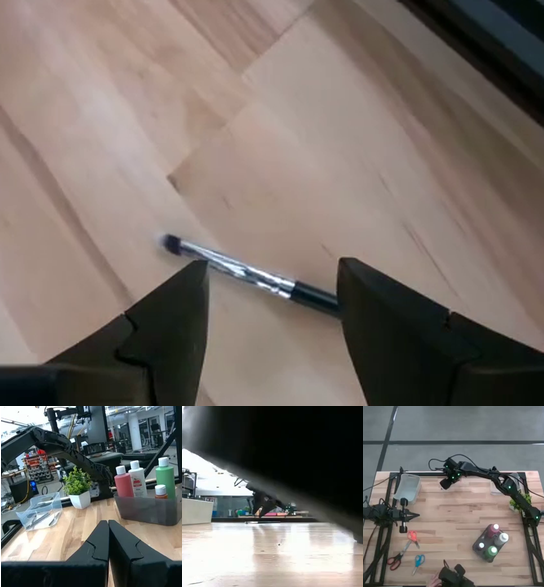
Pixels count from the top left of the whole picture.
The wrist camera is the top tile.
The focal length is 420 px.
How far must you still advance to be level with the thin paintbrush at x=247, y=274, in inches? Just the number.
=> 1.1
